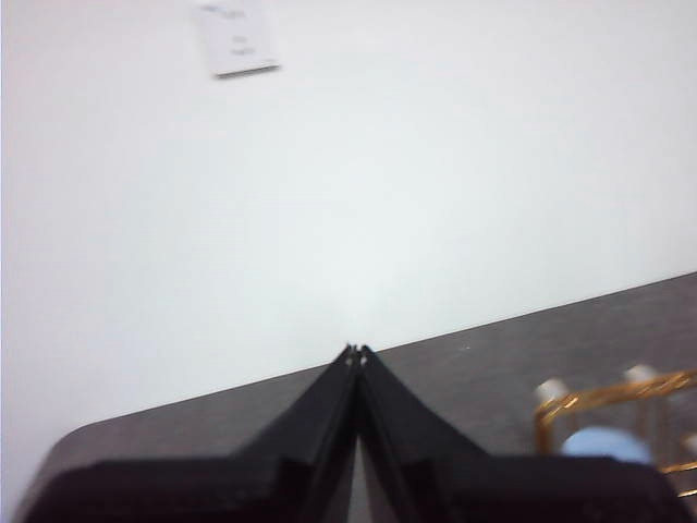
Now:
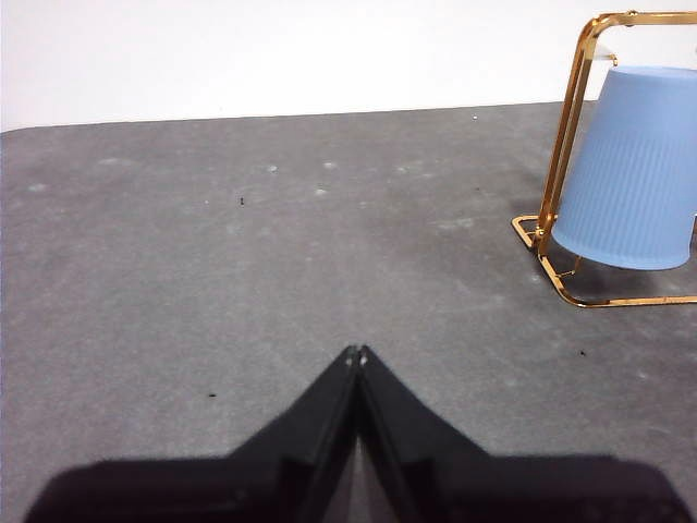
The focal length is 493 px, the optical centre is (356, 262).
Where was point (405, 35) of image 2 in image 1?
[385, 293]
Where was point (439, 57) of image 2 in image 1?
[416, 302]
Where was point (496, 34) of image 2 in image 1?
[459, 276]
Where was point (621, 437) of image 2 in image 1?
out of view
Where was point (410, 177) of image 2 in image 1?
hidden
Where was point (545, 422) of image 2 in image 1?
out of view
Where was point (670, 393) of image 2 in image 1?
out of view
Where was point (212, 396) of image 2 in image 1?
out of view
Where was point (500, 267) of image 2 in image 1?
out of view
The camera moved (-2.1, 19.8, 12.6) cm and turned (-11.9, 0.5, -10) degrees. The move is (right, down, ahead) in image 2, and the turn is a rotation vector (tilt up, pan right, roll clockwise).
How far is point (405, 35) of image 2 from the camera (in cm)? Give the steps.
In image 1: (385, 293)
Lens distortion: small
With the camera's turn undone = (385, 293) rotated by (11.9, -0.5, 10) degrees = (384, 195)
Disparity in y = 195 - 35 = 160 px
Pixels from centre = 195 - 262 = -67 px
Depth = (focal length * move down - pixels from centre * move ahead) / disparity = (493 * 19.8 - (-67) * 12.6) / 160 = (9761.4 - (-844.2)) / 160 = 10605.6 / 160 = 66.3 cm
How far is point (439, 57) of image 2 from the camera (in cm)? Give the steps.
In image 1: (416, 302)
Lens distortion: small
With the camera's turn undone = (416, 302) rotated by (11.9, -0.5, 10) degrees = (413, 209)
Disparity in y = 209 - 57 = 152 px
Pixels from centre = 209 - 262 = -53 px
Depth = (focal length * move down - pixels from centre * move ahead) / disparity = (493 * 19.8 - (-53) * 12.6) / 152 = (9761.4 - (-667.8)) / 152 = 10429.2 / 152 = 68.6 cm
